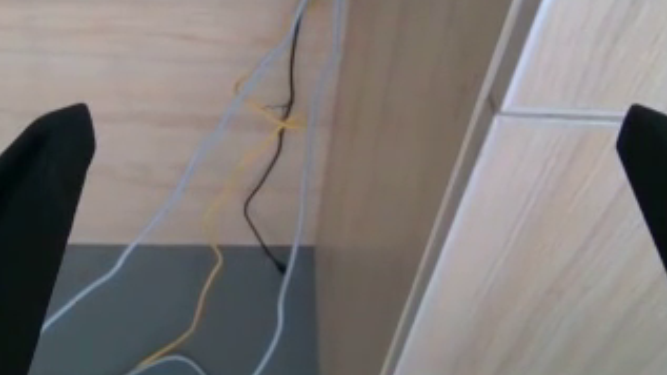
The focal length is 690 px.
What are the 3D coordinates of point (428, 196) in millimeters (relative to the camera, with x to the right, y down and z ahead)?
(64, 7, 482)

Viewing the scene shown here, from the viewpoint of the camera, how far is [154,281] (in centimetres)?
112.8

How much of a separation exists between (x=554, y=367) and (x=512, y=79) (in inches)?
12.65

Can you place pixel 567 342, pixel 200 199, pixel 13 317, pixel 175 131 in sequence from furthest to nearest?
1. pixel 200 199
2. pixel 175 131
3. pixel 567 342
4. pixel 13 317

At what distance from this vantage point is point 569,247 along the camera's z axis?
46.0cm

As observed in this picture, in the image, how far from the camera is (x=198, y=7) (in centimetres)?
83.3

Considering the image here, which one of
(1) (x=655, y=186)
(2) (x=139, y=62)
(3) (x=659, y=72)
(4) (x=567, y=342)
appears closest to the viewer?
(1) (x=655, y=186)

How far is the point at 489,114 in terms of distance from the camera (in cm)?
37.8

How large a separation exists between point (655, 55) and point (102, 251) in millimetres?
984

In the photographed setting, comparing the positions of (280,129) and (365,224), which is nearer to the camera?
(365,224)

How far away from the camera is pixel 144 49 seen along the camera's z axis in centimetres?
87.8

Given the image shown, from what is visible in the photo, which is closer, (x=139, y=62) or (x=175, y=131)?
(x=139, y=62)

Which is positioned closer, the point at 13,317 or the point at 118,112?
the point at 13,317

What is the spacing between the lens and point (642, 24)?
1.145 feet

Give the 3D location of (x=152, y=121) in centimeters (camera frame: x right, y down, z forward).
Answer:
(-26.0, -9.3, 97.3)

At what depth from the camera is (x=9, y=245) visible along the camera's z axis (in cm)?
9.5

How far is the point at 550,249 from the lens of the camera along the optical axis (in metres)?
0.460

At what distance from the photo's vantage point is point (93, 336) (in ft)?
3.505

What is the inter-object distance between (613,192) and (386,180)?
0.228 m

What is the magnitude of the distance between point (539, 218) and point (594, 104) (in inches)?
3.15

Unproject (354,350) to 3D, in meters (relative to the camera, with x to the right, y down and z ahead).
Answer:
(0.020, 0.179, 0.765)

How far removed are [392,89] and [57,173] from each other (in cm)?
49.3

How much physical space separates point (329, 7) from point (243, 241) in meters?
0.493
